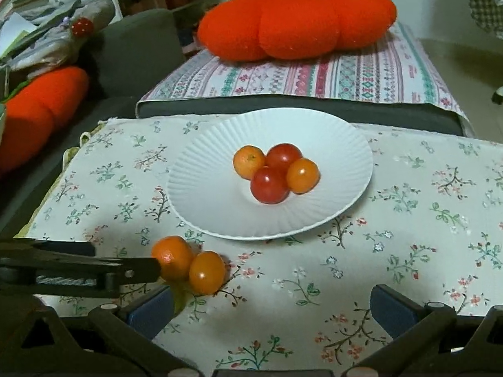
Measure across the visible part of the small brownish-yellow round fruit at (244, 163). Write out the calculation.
Real size ≈ 3.6 cm
Edge pixels: (236, 173), (259, 149)
Size in pixels = sqrt((259 - 236)^2 + (173 - 149)^2) = 33 px
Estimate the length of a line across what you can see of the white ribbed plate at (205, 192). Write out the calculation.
Real size ≈ 20.8 cm
Edge pixels: (166, 191), (372, 156)
Size in pixels = sqrt((372 - 166)^2 + (191 - 156)^2) = 209 px
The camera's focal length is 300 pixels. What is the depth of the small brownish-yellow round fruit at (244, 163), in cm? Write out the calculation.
Distance = focal length * real size / size in pixels = 300 * 3.6 / 33 = 32.7 cm
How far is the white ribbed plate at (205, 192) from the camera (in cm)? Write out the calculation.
Distance = focal length * real size / size in pixels = 300 * 20.8 / 209 = 29.9 cm
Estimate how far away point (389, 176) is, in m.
0.33
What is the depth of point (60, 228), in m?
0.34
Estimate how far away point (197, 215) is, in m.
0.27
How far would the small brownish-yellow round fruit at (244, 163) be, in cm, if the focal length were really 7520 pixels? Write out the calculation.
Distance = focal length * real size / size in pixels = 7520 * 3.6 / 33 = 820.4 cm
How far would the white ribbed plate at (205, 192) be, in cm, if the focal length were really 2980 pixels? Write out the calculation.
Distance = focal length * real size / size in pixels = 2980 * 20.8 / 209 = 296.6 cm
